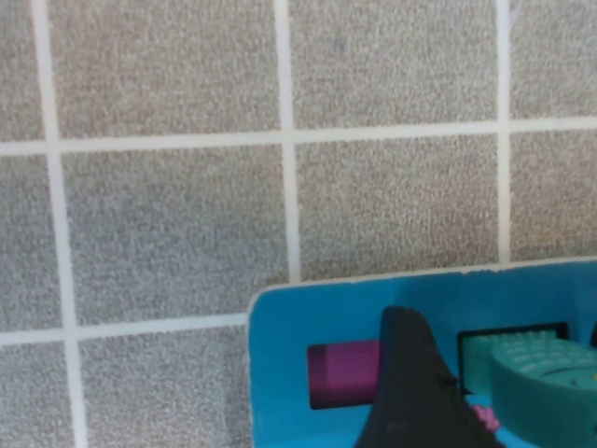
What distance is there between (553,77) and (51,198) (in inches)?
4.25

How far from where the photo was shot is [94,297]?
117 millimetres

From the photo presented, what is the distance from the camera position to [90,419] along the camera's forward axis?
119mm

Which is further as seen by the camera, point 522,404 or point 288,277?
point 288,277

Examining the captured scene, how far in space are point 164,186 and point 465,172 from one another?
6.4 cm

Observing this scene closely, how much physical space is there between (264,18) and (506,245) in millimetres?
71

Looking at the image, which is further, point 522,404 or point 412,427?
point 522,404

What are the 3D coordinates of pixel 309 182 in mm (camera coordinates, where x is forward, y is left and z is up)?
(119, -2, 10)

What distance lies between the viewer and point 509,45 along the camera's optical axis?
0.122m

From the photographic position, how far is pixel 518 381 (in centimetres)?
10.1

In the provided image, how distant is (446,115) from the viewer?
12.1 cm

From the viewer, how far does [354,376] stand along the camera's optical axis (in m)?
0.120

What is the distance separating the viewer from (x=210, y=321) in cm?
11.9

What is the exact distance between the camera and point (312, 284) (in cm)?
11.7

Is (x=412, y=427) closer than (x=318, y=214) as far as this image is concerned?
Yes

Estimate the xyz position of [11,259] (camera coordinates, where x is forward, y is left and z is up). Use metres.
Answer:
(0.115, 0.058, -0.006)

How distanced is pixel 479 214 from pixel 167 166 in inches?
2.65

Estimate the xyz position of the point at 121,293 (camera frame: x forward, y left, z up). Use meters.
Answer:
(0.117, 0.037, -0.013)

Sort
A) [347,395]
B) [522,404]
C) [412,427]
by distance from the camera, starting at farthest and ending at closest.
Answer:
[347,395] → [522,404] → [412,427]

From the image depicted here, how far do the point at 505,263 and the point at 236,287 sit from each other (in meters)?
0.059

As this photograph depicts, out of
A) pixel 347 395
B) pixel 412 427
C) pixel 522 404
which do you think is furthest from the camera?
pixel 347 395

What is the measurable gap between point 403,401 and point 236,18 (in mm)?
82

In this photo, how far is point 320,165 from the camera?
0.119 m
